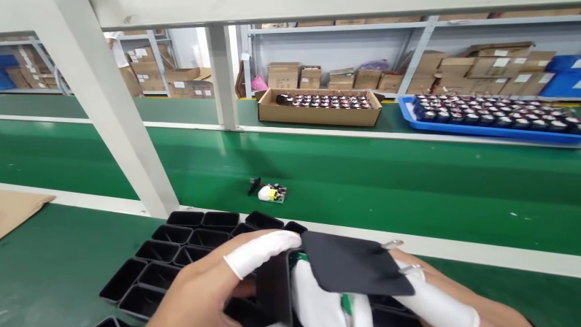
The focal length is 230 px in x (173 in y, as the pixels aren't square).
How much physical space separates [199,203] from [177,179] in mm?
118

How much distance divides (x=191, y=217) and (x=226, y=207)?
0.338 ft

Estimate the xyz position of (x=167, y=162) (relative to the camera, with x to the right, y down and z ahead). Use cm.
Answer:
(-34.3, -0.2, 59.1)

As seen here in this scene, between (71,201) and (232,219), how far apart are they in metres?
0.37

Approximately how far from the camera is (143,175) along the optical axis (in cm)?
31.1

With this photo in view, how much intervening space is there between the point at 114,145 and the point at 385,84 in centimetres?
343.1

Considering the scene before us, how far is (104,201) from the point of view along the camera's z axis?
1.402ft

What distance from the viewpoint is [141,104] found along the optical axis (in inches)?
77.51

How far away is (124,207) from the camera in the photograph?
41.9cm

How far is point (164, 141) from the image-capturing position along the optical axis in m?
0.68

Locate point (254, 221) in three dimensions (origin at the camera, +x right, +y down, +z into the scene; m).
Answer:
(-0.059, 0.117, 0.369)

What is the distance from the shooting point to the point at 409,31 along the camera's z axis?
2738 millimetres

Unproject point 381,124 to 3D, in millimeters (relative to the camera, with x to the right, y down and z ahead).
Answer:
(300, -183, 831)

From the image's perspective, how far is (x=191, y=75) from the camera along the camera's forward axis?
9.462 ft

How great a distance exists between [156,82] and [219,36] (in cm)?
319.5

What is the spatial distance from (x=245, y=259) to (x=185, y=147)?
61.3cm

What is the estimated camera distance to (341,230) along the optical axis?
0.37 meters

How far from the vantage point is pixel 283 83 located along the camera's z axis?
2982 millimetres
